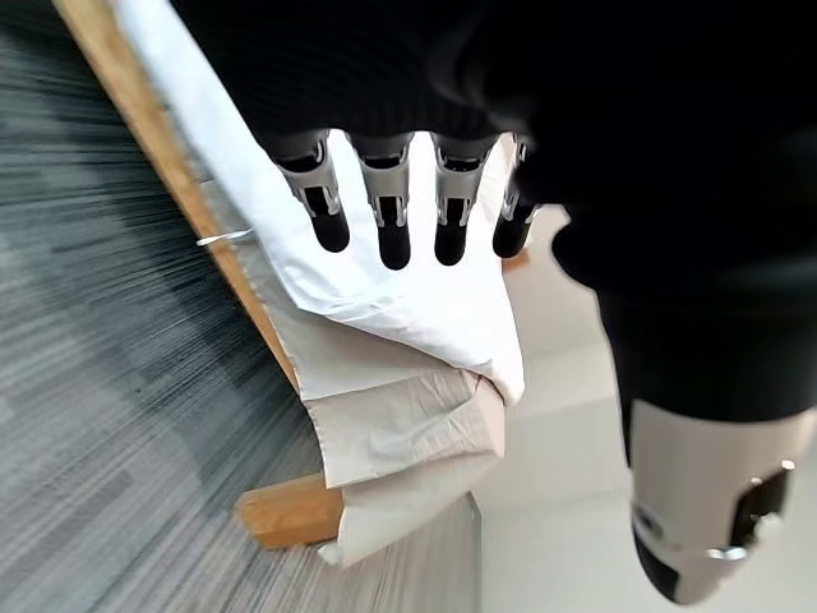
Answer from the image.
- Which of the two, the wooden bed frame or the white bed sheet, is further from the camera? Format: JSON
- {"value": "wooden bed frame"}
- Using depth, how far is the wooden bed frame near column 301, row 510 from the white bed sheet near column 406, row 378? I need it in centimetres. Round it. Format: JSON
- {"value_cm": 36}
